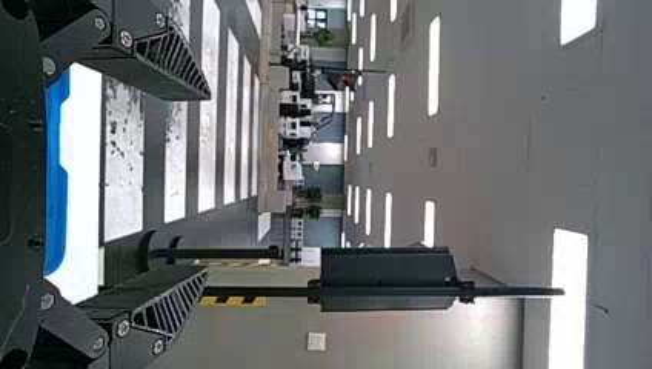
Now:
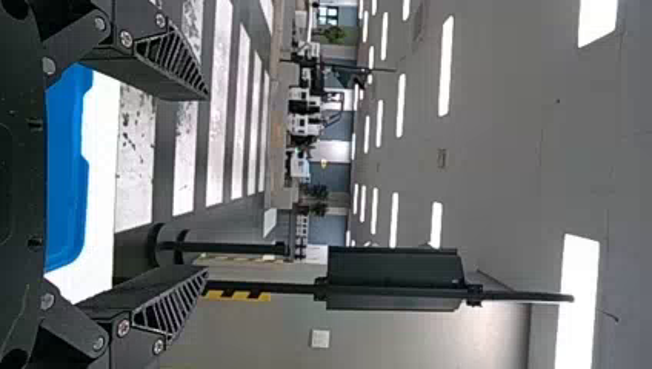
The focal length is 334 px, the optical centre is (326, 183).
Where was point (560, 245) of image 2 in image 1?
[550, 239]
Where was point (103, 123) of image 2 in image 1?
[85, 132]
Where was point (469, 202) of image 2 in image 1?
[461, 200]
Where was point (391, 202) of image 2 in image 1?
[384, 202]
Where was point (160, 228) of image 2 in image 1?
[152, 235]
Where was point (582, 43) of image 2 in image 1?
[564, 41]
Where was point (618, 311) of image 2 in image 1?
[607, 303]
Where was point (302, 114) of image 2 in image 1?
[293, 117]
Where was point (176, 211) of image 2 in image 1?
[167, 218]
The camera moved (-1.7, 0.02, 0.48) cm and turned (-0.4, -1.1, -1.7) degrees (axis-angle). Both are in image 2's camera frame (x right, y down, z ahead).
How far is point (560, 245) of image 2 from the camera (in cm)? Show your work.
Same point in image 1: (550, 239)
Lens distortion: small
Corrected for the turn = (550, 239) rotated by (0.4, 1.1, 1.7) degrees = (557, 244)
Parallax in x = 557 - 560 = -3 px, too small to triangulate
Depth ~ 217.2 cm
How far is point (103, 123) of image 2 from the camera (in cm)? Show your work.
Same point in image 1: (85, 132)
Lens distortion: small
Corrected for the turn = (85, 132) rotated by (0.4, 1.1, 1.7) degrees = (96, 123)
Parallax in x = 96 - 103 = -7 px, too small to triangulate
Depth ~ 53.0 cm
